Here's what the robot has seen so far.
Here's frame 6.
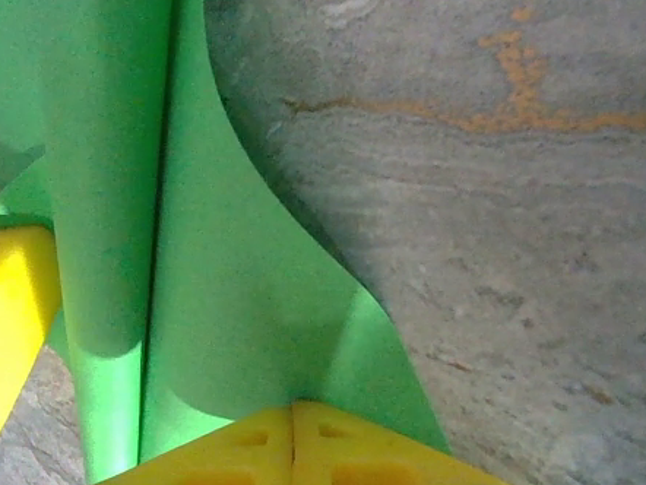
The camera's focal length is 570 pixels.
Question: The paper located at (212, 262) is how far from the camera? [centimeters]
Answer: In camera coordinates, the paper located at (212, 262) has a depth of 9.1cm.

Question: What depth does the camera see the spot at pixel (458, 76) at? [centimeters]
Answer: The estimated depth of the spot at pixel (458, 76) from the camera is 6.3cm.

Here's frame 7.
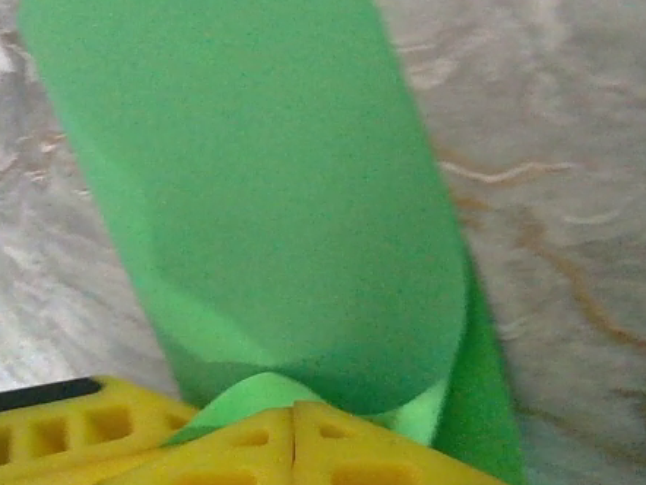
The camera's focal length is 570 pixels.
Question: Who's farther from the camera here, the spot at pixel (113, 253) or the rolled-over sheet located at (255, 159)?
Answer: Checking the spot at pixel (113, 253) against the rolled-over sheet located at (255, 159), the farther from the camera turns out to be the spot at pixel (113, 253).

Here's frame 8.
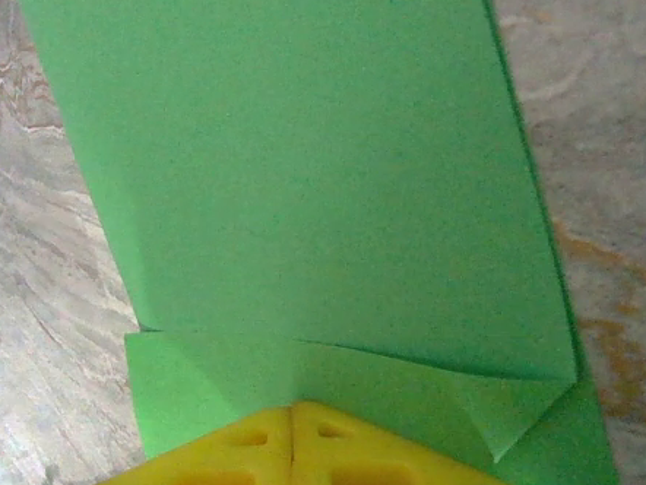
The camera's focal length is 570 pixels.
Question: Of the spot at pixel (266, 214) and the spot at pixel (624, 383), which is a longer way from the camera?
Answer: Of the spot at pixel (266, 214) and the spot at pixel (624, 383), the more distant from the viewpoint is the spot at pixel (266, 214).

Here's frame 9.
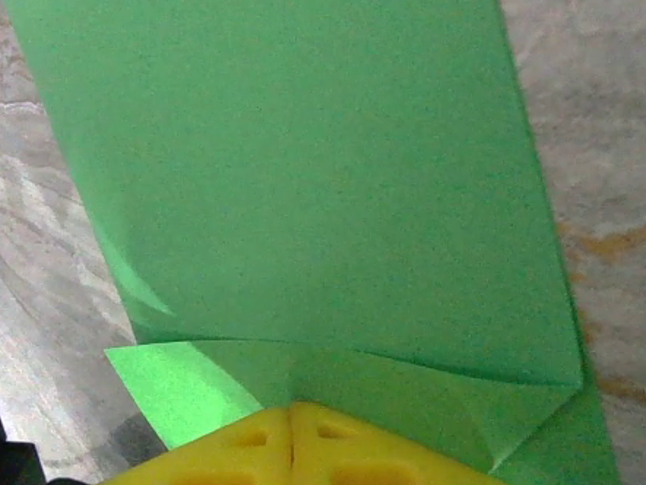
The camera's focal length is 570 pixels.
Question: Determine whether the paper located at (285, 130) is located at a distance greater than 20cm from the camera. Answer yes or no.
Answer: no

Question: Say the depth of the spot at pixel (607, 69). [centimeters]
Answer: The range from the camera to the spot at pixel (607, 69) is 4.7cm.

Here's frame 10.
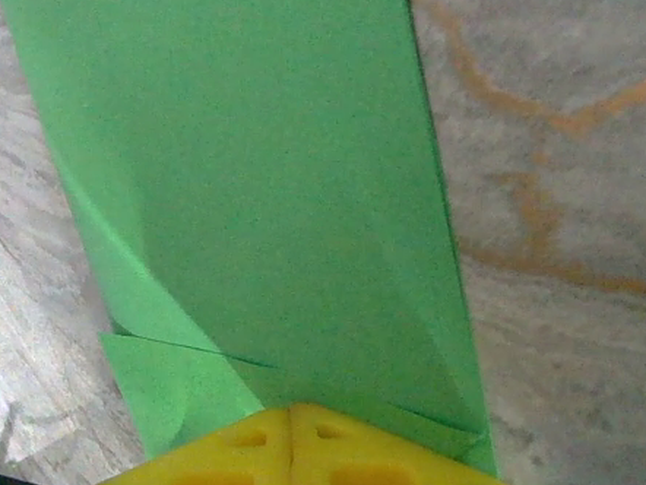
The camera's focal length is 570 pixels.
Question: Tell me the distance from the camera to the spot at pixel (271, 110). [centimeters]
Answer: The scene depth at the spot at pixel (271, 110) is 7.5cm.

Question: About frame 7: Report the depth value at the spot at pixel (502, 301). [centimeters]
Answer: The distance from the camera to the spot at pixel (502, 301) is 7.9cm.

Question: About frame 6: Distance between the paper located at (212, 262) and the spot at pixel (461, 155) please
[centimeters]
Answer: Measured point to point, the paper located at (212, 262) and the spot at pixel (461, 155) are 4.4cm apart.

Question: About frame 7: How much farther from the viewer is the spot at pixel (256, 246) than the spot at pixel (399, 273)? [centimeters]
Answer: The spot at pixel (256, 246) sits deeper in the scene than the spot at pixel (399, 273), by 2.2cm.

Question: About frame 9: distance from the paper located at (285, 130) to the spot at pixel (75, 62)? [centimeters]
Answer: The distance separating the paper located at (285, 130) and the spot at pixel (75, 62) is roughly 5.9cm.

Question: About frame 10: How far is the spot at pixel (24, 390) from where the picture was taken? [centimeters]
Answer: The z-distance from the camera to the spot at pixel (24, 390) is 24.5cm.

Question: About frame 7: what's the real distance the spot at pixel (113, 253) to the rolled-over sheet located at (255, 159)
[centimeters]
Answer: The straight-line distance between the spot at pixel (113, 253) and the rolled-over sheet located at (255, 159) is 7.2cm.

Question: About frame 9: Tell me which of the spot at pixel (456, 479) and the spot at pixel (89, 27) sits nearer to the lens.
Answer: In the comparison between the spot at pixel (456, 479) and the spot at pixel (89, 27), the closer to the camera is the spot at pixel (456, 479).

